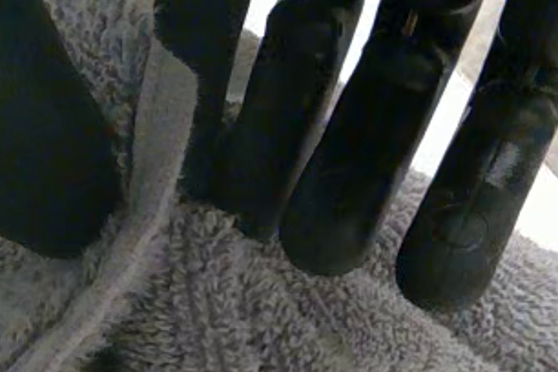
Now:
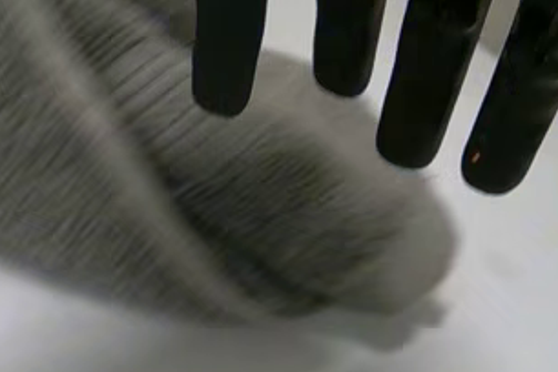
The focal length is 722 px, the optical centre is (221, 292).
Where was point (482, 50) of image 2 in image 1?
out of view
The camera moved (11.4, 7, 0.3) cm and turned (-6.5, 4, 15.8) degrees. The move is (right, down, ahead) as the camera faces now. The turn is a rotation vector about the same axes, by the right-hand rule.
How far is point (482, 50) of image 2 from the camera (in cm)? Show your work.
Same point in image 1: out of view, so can't triangulate
Depth ≈ 63.1 cm
